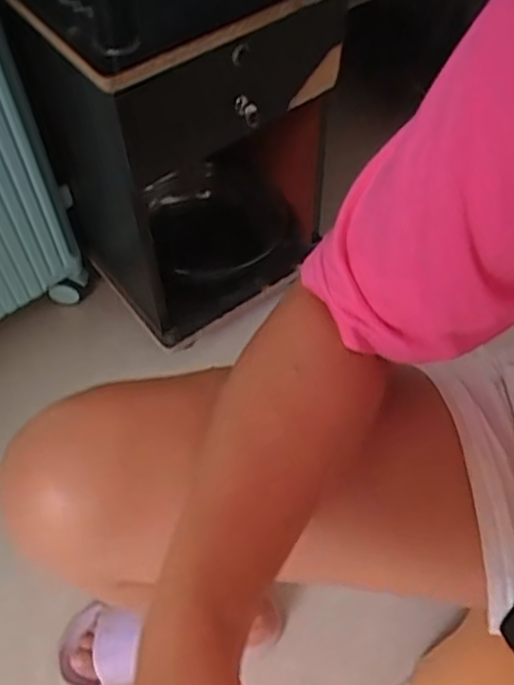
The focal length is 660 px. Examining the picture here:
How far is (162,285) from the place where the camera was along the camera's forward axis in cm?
84.8

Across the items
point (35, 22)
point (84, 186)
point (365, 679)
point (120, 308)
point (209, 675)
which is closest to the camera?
point (209, 675)

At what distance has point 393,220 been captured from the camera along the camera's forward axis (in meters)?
0.316

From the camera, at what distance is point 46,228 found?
87.1cm

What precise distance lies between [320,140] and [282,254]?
0.164 meters

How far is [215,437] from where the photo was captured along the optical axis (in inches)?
13.17

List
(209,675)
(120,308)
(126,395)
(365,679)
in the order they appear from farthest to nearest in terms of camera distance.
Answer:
1. (120,308)
2. (365,679)
3. (126,395)
4. (209,675)

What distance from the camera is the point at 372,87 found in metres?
1.024

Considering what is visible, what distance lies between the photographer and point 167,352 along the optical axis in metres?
0.916

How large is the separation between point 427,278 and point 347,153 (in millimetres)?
783

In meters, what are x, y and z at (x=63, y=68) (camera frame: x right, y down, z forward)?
(-0.195, -0.276, 0.656)

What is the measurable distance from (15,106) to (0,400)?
42.6 centimetres

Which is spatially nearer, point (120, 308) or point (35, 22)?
point (35, 22)

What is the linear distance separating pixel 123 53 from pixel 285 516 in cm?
43.6

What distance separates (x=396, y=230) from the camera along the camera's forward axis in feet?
1.033

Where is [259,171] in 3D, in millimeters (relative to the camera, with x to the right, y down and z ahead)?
(3, -210, 805)

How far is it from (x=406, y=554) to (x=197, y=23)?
1.749 ft

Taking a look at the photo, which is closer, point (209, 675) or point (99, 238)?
point (209, 675)

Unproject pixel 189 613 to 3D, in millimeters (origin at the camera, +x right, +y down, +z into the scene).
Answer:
(-26, 104, 258)

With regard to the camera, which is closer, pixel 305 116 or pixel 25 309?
pixel 305 116

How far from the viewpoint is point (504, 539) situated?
1.456 ft

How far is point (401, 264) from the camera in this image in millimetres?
314

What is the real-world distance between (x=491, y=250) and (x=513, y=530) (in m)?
0.233
